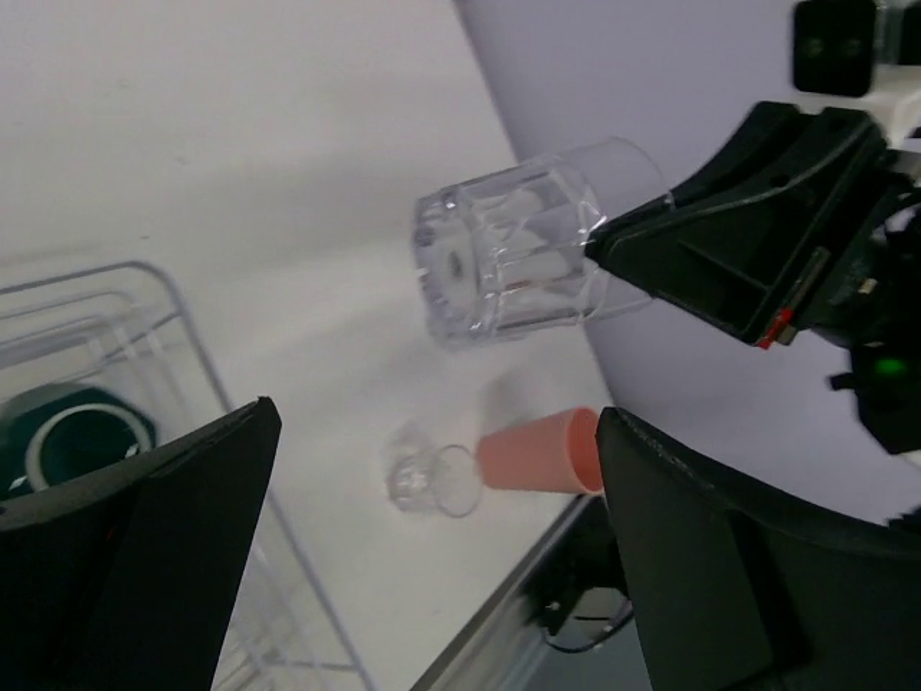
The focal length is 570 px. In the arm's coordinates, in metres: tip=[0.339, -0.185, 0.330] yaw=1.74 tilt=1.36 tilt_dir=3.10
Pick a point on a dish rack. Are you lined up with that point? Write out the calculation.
Dish rack: at (110, 327)
Going straight down, the gripper lands at: (106, 506)
Gap right in the image ≈ -0.025 m
Gap up in the image ≈ 0.118 m
Image right, in the arm's axes = (cos(yaw), sin(yaw)) = (cos(1.74), sin(1.74)) = (-0.168, 0.986)
Image up, in the arm's axes = (-sin(yaw), cos(yaw)) = (-0.986, -0.168)
Move = gap right × image right + gap up × image up = -0.025 × (-0.168, 0.986) + 0.118 × (-0.986, -0.168) = (-0.112, -0.044) m
Target = tip + move = (0.339, -0.185) + (-0.112, -0.044) = (0.227, -0.229) m
Distance to move = √((-0.112)² + (-0.044)²) = 0.120 m
Lined up (within 0.02 m)? 0.120 ≥ 0.02, so no
